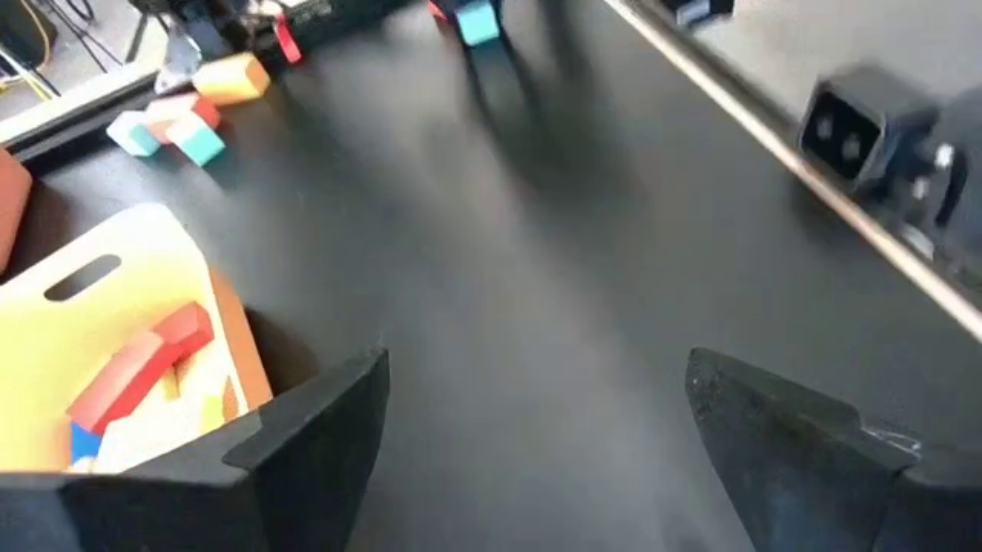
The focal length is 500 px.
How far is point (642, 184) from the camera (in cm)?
32.2
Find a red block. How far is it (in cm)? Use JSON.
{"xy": [138, 365], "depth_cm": 29.5}
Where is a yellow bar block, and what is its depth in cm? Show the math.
Location: (230, 78)
Edge pixels: (199, 91), (264, 70)
Span in pixels = sqrt((264 - 199)^2 + (91 - 70)^2) = 68 px
True span ≈ 7.1 cm
Distance from the camera = focal length * true span / span in pixels = 500 * 7.1 / 68 = 52.2 cm
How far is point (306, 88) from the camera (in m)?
0.50
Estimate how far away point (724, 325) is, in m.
0.25
